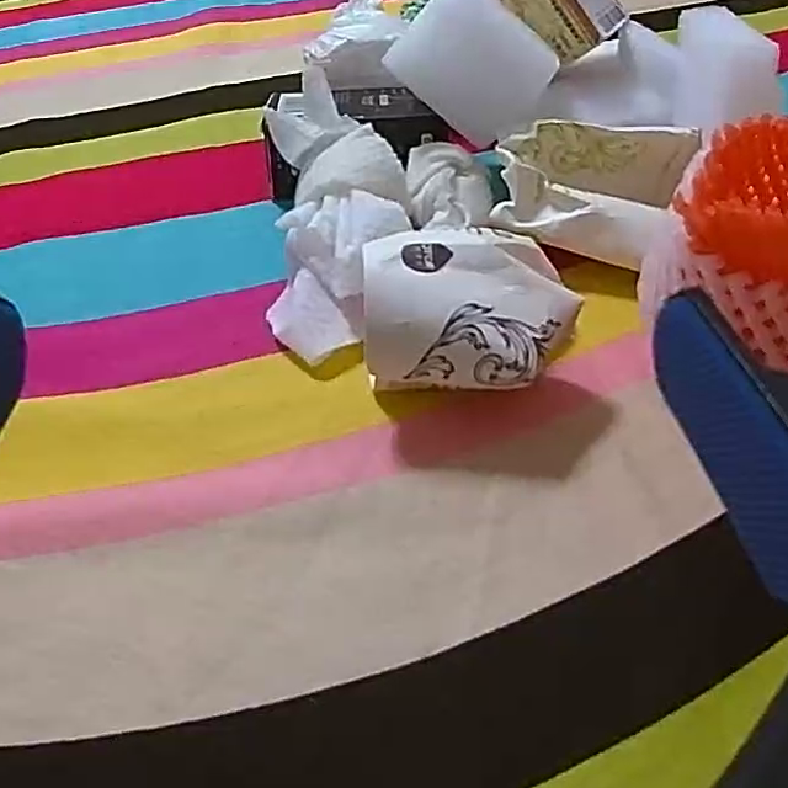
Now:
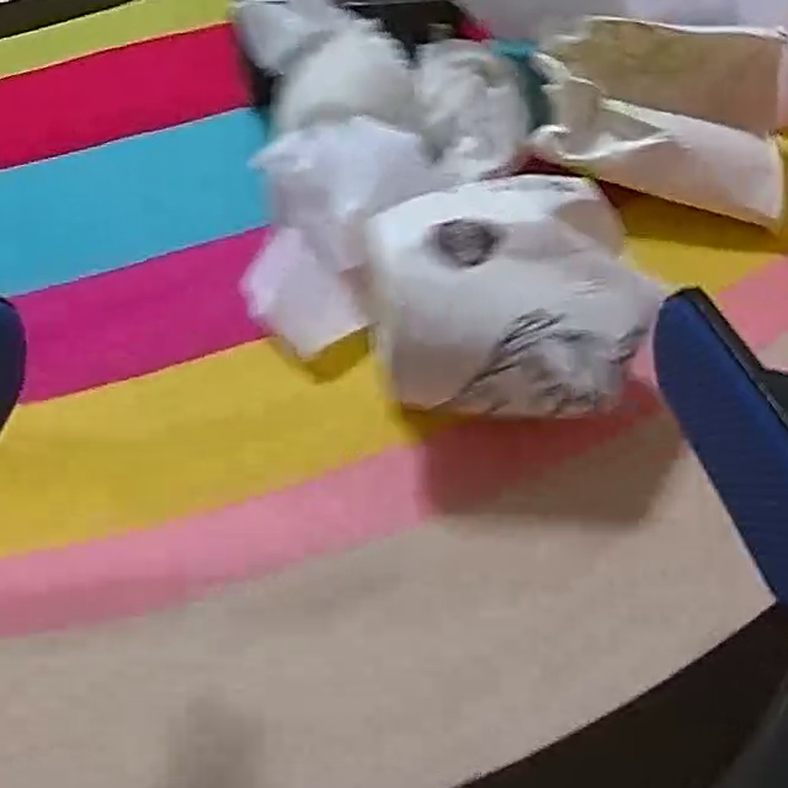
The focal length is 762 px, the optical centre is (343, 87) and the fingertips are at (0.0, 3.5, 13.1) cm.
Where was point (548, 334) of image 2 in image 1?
[484, 318]
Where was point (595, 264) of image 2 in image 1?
[522, 275]
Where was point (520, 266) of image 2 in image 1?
[464, 274]
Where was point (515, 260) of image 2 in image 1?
[460, 270]
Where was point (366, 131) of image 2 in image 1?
[364, 200]
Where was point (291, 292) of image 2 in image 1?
[302, 317]
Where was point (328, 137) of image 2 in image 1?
[334, 205]
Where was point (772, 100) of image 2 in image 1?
[680, 181]
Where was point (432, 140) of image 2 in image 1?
[416, 214]
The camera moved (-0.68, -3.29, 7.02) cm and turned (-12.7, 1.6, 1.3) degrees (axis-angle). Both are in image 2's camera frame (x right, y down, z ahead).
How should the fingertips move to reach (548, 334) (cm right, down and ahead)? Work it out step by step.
Match in image 1: (484, 318)
Lens distortion: large, but it mostly cancels out here
Without the rotation = (484, 318) rotated by (12.7, -1.6, -1.3) degrees = (460, 139)
Parallax in y = 139 - 334 = -195 px
Pixels from centre = 139 - 87 = 52 px
Depth = (focal length × move down - pixels from centre × move ahead) / parallax = (762 × (-3.29) - 52 × 7.02) / (-195) = (-2506.98 - 365.04) / (-195) = -2872.02 / (-195) = 14.7 cm
Right of the camera ≈ 4.3 cm
Down from the camera ≈ 5.1 cm
From the fingertips = (right, down, depth) - fingertips = (4.3, 5.1, 14.7) - (0.0, 3.5, 13.1) = (4.3, 1.6, 1.6) cm
Would closing now pinch that exact spot? no
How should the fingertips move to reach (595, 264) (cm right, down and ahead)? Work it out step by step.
Match in image 1: (522, 275)
Lens distortion: large, but it mostly cancels out here
Without the rotation = (522, 275) rotated by (12.7, -1.6, -1.3) degrees = (497, 98)
Parallax in y = 98 - 264 = -166 px
Pixels from centre = 98 - 87 = 11 px
Depth = (focal length × move down - pixels from centre × move ahead) / parallax = (762 × (-3.29) - 11 × 7.02) / (-166) = (-2506.98 - 77.22) / (-166) = -2584.2 / (-166) = 15.6 cm
Right of the camera ≈ 5.5 cm
Down from the camera ≈ 3.9 cm
From the fingertips = (right, down, depth) - fingertips = (5.5, 3.9, 15.6) - (0.0, 3.5, 13.1) = (5.5, 0.4, 2.5) cm
Would closing now pinch that exact spot? no
